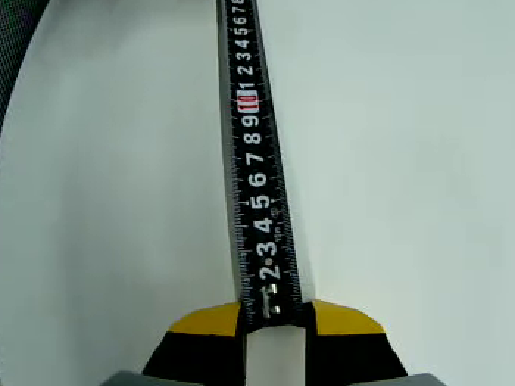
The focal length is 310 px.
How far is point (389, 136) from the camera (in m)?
0.156
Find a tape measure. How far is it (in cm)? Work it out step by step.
Location: (259, 209)
Edges: (226, 150), (277, 143)
Apparent span = sqrt((277 - 226)^2 + (150 - 143)^2) = 51 px
Real span ≈ 2.2 cm
Depth = focal length * real span / apparent span = 310 * 2.2 / 51 = 13.4 cm
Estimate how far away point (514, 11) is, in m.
0.199
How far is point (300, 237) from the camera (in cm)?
13.8
